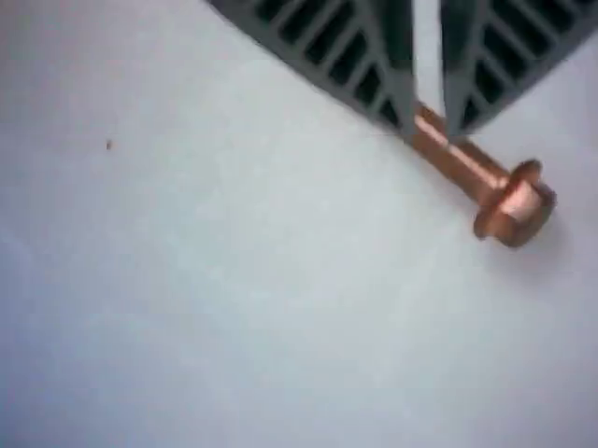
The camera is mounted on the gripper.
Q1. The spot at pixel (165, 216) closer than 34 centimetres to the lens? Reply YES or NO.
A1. YES.

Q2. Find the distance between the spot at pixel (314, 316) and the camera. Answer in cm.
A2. Approx. 23.2 centimetres.

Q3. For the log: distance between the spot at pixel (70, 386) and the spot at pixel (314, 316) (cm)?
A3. Approx. 13.0 centimetres.

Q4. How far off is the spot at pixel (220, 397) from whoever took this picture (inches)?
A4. Approx. 8.9 inches.

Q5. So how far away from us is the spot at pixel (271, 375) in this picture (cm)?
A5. Approx. 23.0 centimetres.

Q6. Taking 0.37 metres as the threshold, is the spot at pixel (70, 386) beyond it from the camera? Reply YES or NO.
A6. NO.

